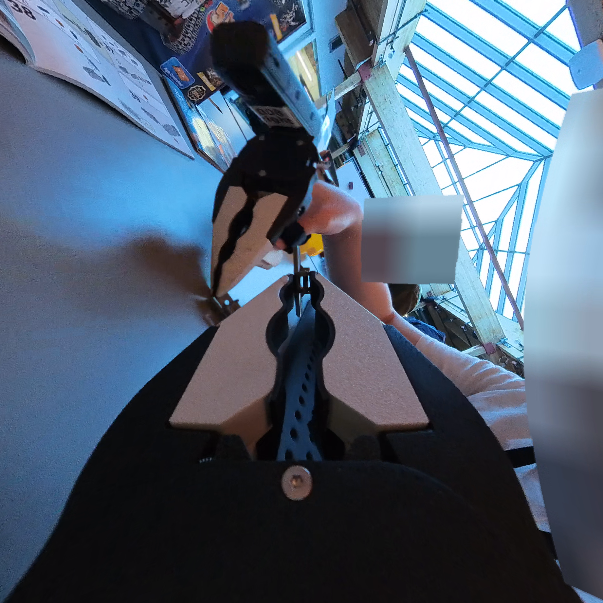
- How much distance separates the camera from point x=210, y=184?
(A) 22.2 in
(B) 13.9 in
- (B) 13.9 in
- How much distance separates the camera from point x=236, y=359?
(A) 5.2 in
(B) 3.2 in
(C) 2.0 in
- (B) 3.2 in
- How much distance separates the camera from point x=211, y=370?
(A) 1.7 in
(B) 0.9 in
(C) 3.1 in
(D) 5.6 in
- (C) 3.1 in
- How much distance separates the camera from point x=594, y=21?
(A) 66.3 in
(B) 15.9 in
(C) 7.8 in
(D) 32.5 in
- (A) 66.3 in
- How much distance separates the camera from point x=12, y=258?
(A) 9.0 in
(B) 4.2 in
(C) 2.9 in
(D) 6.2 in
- (B) 4.2 in
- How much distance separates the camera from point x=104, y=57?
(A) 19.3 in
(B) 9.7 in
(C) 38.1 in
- (B) 9.7 in
